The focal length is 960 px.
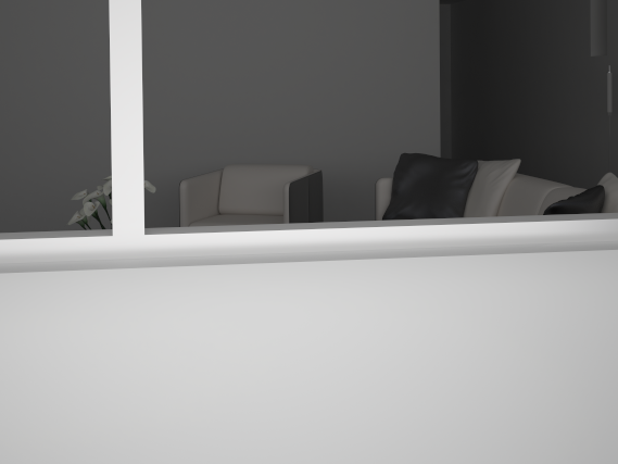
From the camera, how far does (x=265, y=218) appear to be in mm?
6481

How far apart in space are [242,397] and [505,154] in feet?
27.3

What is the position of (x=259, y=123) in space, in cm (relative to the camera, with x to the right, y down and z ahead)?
(-43, -93, 814)

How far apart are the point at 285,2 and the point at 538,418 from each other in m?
5.63

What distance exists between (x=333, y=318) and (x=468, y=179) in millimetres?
3341

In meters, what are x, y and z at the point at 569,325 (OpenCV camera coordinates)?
(0.80, 0.28, 3.03)

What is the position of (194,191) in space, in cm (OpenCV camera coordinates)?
(-76, -27, 639)

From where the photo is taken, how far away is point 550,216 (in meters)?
2.71

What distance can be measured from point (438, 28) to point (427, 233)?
6.02 m

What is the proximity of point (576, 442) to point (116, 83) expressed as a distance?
180 cm

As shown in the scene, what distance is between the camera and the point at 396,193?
20.4 ft

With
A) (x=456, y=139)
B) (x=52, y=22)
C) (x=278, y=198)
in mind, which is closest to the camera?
(x=278, y=198)

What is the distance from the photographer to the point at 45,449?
9.23 feet

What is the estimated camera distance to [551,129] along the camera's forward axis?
949 centimetres

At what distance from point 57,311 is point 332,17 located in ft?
19.0

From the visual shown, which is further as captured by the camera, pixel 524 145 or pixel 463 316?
pixel 524 145

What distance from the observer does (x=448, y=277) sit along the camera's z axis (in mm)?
2939

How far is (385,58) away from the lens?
823 cm

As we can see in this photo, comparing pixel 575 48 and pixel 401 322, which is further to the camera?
pixel 575 48

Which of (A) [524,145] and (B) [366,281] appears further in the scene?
(A) [524,145]

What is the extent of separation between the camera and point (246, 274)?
283 centimetres

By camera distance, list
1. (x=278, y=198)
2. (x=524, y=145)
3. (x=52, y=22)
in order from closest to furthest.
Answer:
(x=278, y=198) → (x=52, y=22) → (x=524, y=145)

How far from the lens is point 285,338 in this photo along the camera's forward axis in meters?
2.88
